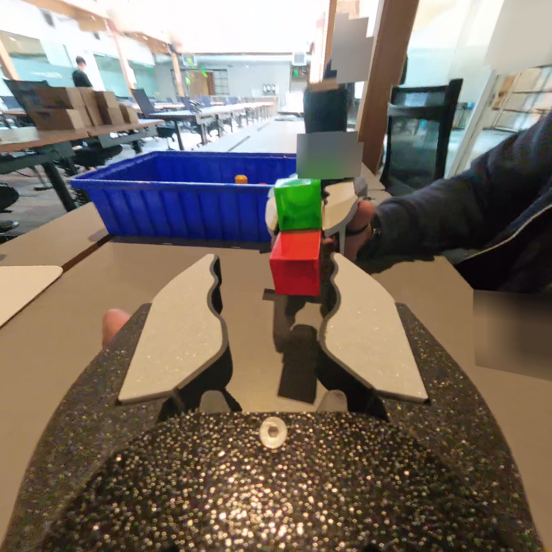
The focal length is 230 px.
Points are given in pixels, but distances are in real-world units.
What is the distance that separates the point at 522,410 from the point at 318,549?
262mm

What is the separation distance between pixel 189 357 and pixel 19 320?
1.105 feet

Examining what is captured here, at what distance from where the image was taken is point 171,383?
6.2 cm

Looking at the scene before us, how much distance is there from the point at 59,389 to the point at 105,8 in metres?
7.770

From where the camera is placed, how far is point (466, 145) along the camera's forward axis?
248.9 cm

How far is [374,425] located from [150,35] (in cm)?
767.5

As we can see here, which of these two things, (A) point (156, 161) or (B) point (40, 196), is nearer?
(A) point (156, 161)

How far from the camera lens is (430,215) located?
1.154 feet

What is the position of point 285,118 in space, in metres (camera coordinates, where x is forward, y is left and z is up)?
(2.963, -0.127, 2.010)

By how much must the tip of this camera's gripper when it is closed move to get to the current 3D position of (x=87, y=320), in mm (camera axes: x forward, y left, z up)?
(126, 218, -64)

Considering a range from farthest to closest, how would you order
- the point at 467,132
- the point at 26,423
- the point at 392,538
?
1. the point at 467,132
2. the point at 26,423
3. the point at 392,538

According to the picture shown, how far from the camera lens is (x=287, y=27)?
4880 millimetres

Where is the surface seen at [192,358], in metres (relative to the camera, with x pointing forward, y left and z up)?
(0.069, 0.025, -0.025)

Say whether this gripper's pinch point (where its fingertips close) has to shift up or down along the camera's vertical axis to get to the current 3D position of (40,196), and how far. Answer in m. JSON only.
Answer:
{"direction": "up", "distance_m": 0.974}

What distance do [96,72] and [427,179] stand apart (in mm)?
7175

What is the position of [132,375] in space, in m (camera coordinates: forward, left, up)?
(0.064, 0.040, -0.027)

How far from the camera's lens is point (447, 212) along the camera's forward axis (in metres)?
0.351

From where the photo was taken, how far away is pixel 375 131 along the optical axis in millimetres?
1505

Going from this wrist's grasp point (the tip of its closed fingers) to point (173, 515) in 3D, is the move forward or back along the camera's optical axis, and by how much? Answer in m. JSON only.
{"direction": "back", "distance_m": 0.104}

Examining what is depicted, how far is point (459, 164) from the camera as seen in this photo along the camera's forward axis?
2648 mm

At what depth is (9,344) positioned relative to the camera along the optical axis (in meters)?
0.242

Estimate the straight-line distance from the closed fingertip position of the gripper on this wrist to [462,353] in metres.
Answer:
0.230

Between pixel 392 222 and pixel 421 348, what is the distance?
32.3 centimetres

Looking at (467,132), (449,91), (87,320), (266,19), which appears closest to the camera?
(87,320)

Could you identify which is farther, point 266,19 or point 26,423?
point 266,19

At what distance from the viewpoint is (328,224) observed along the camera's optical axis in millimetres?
170

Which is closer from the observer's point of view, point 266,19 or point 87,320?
point 87,320
